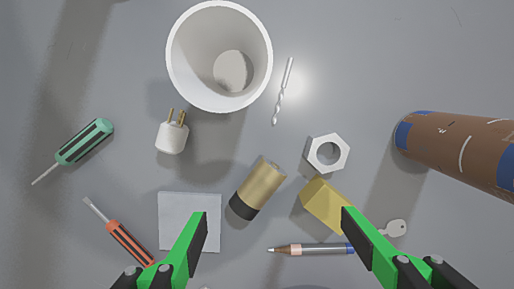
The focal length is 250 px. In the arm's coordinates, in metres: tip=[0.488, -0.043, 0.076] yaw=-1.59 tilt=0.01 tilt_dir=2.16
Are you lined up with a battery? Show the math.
Battery: pixel (257, 189)
Where the gripper would land: (268, 181)
Error right in the image: about -0.012 m
Error up in the image: about -0.007 m
Image right, in the arm's axes = (cos(yaw), sin(yaw)) = (cos(-1.59), sin(-1.59)) = (-0.019, -1.000)
Image up, in the arm's axes = (-sin(yaw), cos(yaw)) = (1.000, -0.019)
Move = error right * image right + error up * image up = -0.012 * (-0.019, -1.000) + (-0.007) * (1.000, -0.019) = (-0.007, 0.012) m
Goal = tip + move = (0.488, -0.043) + (-0.007, 0.012) = (0.481, -0.031) m
Distance to move = sqrt((-0.007)^2 + 0.012^2) = 0.014 m
Lined up (within 0.02 m)? 0.014 < 0.02, so yes
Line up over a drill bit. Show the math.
Drill bit: pixel (283, 87)
Where the gripper would land: (268, 181)
Error right in the image: about 0.017 m
Error up in the image: about 0.090 m
Image right, in the arm's axes = (cos(yaw), sin(yaw)) = (cos(-1.59), sin(-1.59)) = (-0.019, -1.000)
Image up, in the arm's axes = (-sin(yaw), cos(yaw)) = (1.000, -0.019)
Move = error right * image right + error up * image up = 0.017 * (-0.019, -1.000) + 0.090 * (1.000, -0.019) = (0.090, -0.019) m
Goal = tip + move = (0.488, -0.043) + (0.090, -0.019) = (0.578, -0.062) m
Distance to move = sqrt(0.090^2 + (-0.019)^2) = 0.092 m
Already lined up (within 0.02 m)? 0.092 >= 0.02, so no
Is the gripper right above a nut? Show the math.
Nut: pixel (336, 157)
Where the gripper would land: (268, 181)
Error right in the image: about 0.072 m
Error up in the image: about 0.016 m
Image right, in the arm's axes = (cos(yaw), sin(yaw)) = (cos(-1.59), sin(-1.59)) = (-0.019, -1.000)
Image up, in the arm's axes = (-sin(yaw), cos(yaw)) = (1.000, -0.019)
Move = error right * image right + error up * image up = 0.072 * (-0.019, -1.000) + 0.016 * (1.000, -0.019) = (0.015, -0.072) m
Goal = tip + move = (0.488, -0.043) + (0.015, -0.072) = (0.503, -0.115) m
Distance to move = sqrt(0.015^2 + (-0.072)^2) = 0.074 m
Lined up (within 0.02 m)? 0.074 >= 0.02, so no
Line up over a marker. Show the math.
Marker: pixel (316, 249)
Where the gripper would land: (268, 181)
Error right in the image: about 0.053 m
Error up in the image: about -0.092 m
Image right, in the arm's axes = (cos(yaw), sin(yaw)) = (cos(-1.59), sin(-1.59)) = (-0.019, -1.000)
Image up, in the arm's axes = (-sin(yaw), cos(yaw)) = (1.000, -0.019)
Move = error right * image right + error up * image up = 0.053 * (-0.019, -1.000) + (-0.092) * (1.000, -0.019) = (-0.093, -0.051) m
Goal = tip + move = (0.488, -0.043) + (-0.093, -0.051) = (0.395, -0.094) m
Distance to move = sqrt((-0.093)^2 + (-0.051)^2) = 0.106 m
Already lined up (within 0.02 m)? 0.106 >= 0.02, so no
